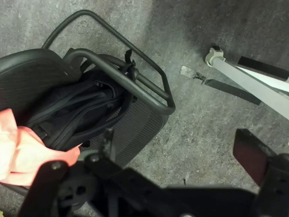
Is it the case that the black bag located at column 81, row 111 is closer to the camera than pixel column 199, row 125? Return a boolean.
True
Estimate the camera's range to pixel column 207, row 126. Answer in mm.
1507 mm
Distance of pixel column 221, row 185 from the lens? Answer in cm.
172.5 cm
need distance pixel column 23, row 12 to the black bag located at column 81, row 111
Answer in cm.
93.3 cm
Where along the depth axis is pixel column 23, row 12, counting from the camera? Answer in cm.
112.9 cm
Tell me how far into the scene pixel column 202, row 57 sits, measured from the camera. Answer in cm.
130.9 cm
